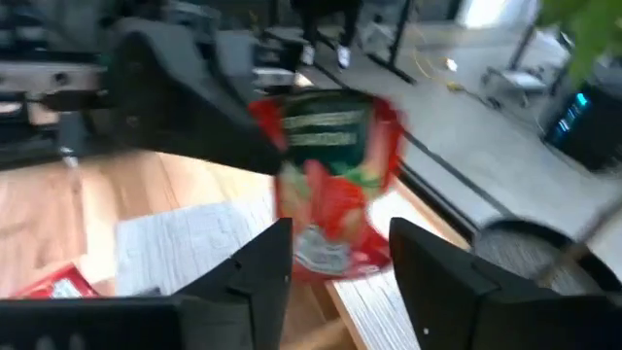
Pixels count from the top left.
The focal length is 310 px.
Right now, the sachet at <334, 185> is 1.6 centimetres from the gripper tips.
